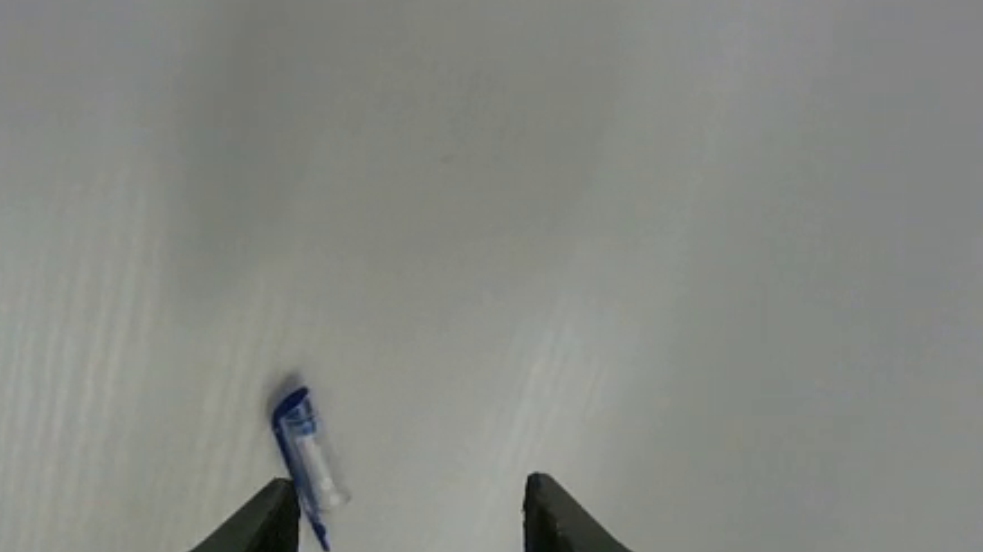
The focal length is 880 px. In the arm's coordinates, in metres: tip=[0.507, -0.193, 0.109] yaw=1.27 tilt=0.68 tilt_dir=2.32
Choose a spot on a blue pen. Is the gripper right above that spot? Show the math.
Blue pen: pixel (299, 434)
Going straight down, the gripper lands at: (275, 357)
Error right in the picture: about 0.005 m
Error up in the picture: about -0.022 m
Picture right, in the arm's axes = (cos(yaw), sin(yaw)) = (cos(1.27), sin(1.27)) = (0.296, 0.955)
Picture up, in the arm's axes = (-sin(yaw), cos(yaw)) = (-0.955, 0.296)
Move = error right * picture right + error up * picture up = 0.005 * (0.296, 0.955) + (-0.022) * (-0.955, 0.296) = (0.022, -0.002) m
Target = tip + move = (0.507, -0.193) + (0.022, -0.002) = (0.529, -0.195) m
Distance to move = sqrt(0.022^2 + (-0.002)^2) = 0.022 m
Lined up (within 0.02 m)? 0.022 >= 0.02, so no
